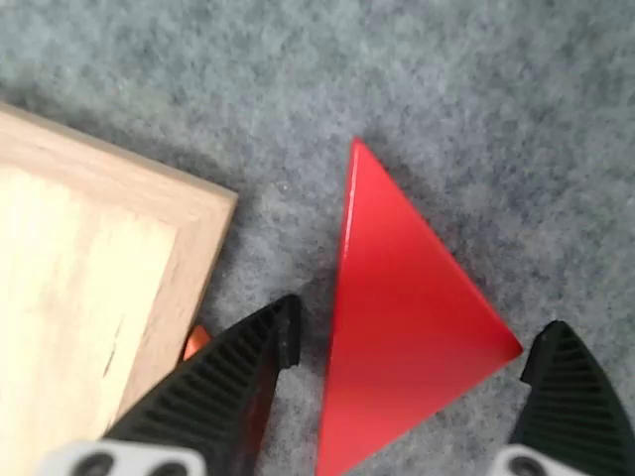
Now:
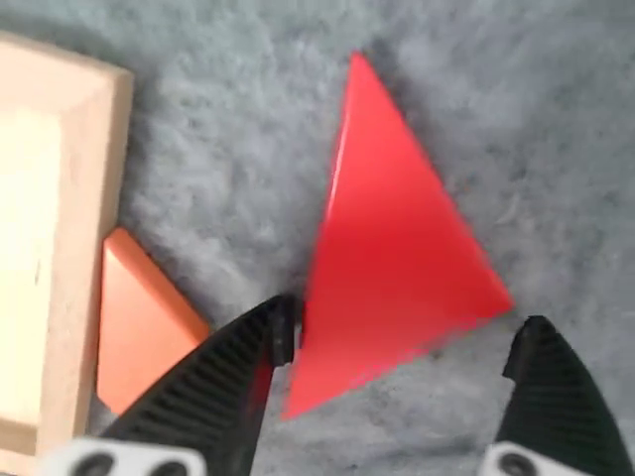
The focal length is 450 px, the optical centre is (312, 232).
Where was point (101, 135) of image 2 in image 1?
[209, 247]
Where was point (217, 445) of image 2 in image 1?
on the gripper
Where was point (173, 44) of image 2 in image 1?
[275, 172]
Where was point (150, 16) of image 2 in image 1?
[259, 149]
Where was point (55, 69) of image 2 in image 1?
[179, 191]
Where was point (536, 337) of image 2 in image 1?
on the gripper
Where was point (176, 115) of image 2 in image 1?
[267, 229]
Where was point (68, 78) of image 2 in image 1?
[190, 199]
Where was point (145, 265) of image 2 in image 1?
hidden
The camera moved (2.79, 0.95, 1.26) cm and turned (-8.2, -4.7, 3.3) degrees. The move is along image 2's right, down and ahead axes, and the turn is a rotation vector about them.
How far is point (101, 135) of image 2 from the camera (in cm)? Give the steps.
In image 1: (209, 247)
Lens distortion: small
With the camera's turn undone = (209, 247) rotated by (8.2, 4.7, -3.3) degrees = (246, 187)
Shift in x = 246 - 101 = 145 px
Pixels from centre = 246 - 312 = -66 px
Depth = (focal length × move right - pixels from centre × move ahead) / shift = (450 × 2.79 - (-66) × 1.26) / 145 = (1255.5 - (-83.16)) / 145 = 1338.66 / 145 = 9.2 cm
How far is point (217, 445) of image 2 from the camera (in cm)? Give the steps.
In image 1: it moves with the camera, so can't triangulate
Depth by eye ≈ 7.9 cm
